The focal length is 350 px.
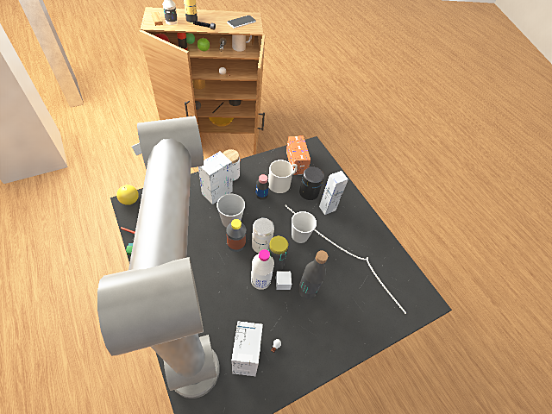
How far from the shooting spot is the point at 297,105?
2.597 metres

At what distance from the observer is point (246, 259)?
113.3 cm

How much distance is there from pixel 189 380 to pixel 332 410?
3.001ft

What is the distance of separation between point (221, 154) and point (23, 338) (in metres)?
1.224

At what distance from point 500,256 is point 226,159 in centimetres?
171.7

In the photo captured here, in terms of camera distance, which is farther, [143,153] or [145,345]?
[143,153]

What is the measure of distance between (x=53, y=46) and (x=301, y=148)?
1.723 meters

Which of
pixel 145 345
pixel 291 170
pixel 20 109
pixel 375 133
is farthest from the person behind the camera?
pixel 375 133

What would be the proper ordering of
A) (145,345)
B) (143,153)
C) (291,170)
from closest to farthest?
1. (145,345)
2. (143,153)
3. (291,170)

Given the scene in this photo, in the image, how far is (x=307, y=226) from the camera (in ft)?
3.909

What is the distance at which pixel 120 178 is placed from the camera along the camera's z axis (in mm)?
2054

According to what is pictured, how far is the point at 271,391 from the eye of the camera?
3.008 feet

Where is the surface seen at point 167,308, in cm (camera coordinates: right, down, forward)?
(-12.6, 11.8, 40.4)

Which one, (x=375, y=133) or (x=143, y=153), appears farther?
(x=375, y=133)

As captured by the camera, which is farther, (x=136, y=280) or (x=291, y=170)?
(x=291, y=170)

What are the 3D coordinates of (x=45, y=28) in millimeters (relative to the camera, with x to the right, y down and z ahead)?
(-1296, -1000, 1953)

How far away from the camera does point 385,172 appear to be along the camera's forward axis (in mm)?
2278

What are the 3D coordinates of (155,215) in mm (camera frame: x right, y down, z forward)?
(-174, 12, 503)

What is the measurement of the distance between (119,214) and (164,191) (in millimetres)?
746

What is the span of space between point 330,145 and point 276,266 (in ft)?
4.880

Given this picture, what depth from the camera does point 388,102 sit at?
272.3 centimetres

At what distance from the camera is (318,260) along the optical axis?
902 mm

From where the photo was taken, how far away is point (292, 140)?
1.358 metres
